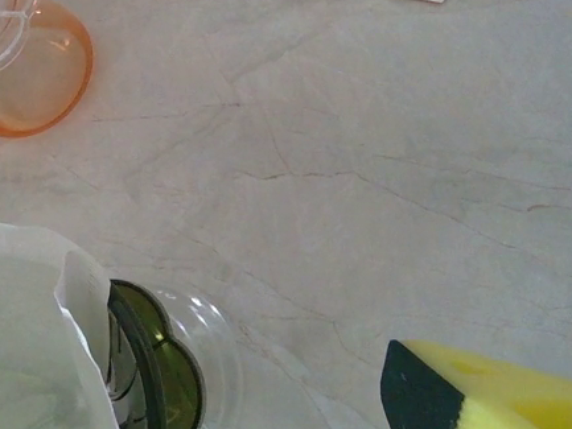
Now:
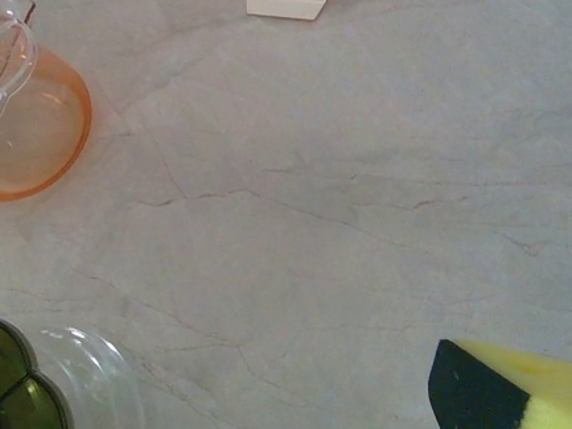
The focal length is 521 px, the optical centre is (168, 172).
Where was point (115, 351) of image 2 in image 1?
[218, 314]
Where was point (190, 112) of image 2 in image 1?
[302, 88]
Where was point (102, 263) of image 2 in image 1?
[205, 228]
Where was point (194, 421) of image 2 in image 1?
[286, 385]
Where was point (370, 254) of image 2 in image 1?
[475, 250]
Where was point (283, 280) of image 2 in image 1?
[383, 265]
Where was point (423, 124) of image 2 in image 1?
[547, 126]
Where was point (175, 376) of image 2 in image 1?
[270, 342]
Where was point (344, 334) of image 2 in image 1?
[439, 324]
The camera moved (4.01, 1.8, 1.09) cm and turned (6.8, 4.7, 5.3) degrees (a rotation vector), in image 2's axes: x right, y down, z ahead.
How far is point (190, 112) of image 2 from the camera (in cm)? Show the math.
Match in image 1: (302, 88)
Lens distortion: small
Corrected for the turn = (302, 88) rotated by (-6.8, -4.7, -5.3) degrees = (251, 142)
Shift in x = 251 − 190 = 61 px
Pixels from centre = 251 − 168 = 83 px
Depth = (focal length × move right − pixels from centre × move ahead) / shift = (521 × 4.01 − 83 × 1.09) / 61 = (2089.21 − 90.47) / 61 = 1998.74 / 61 = 32.8 cm
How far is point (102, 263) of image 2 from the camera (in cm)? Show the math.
Match in image 1: (205, 228)
Lens distortion: small
Corrected for the turn = (205, 228) rotated by (-6.8, -4.7, -5.3) degrees = (171, 290)
Shift in x = 171 − 102 = 69 px
Pixels from centre = 171 − 168 = 3 px
Depth = (focal length × move right − pixels from centre × move ahead) / shift = (521 × 4.01 − 3 × 1.09) / 69 = (2089.21 − 3.27) / 69 = 2085.94 / 69 = 30.2 cm
